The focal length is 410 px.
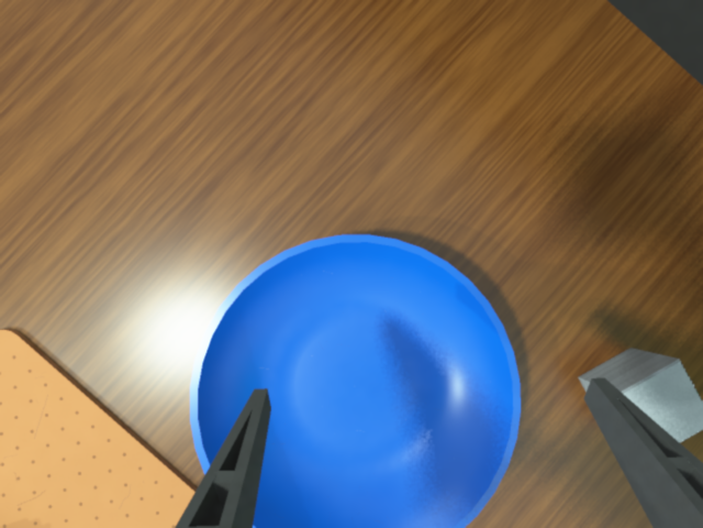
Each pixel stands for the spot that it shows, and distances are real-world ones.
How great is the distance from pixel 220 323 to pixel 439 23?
17.1cm

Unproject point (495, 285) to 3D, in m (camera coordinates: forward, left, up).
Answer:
(0.189, -0.067, -0.010)

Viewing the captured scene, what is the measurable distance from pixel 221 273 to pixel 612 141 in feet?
0.639

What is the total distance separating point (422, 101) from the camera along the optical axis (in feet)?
0.630

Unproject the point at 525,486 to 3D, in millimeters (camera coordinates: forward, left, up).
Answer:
(186, -80, -102)

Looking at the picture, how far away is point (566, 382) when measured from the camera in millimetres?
188

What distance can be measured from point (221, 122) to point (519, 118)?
0.140m

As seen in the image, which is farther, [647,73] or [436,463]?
[647,73]

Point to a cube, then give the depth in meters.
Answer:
(655,389), 0.160 meters

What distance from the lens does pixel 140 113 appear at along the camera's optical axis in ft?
0.618

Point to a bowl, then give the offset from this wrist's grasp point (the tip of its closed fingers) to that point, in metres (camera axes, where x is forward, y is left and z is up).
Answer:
[363, 386], offset (0.080, 0.014, -0.022)

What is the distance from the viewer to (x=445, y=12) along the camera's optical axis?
19.4 cm

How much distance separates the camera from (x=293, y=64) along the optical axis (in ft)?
0.628

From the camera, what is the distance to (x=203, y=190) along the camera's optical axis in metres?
0.188

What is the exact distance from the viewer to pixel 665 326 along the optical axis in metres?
0.191

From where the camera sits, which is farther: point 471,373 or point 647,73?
point 647,73

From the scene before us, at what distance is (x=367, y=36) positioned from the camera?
19.3cm

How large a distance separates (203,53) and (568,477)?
25.9 cm
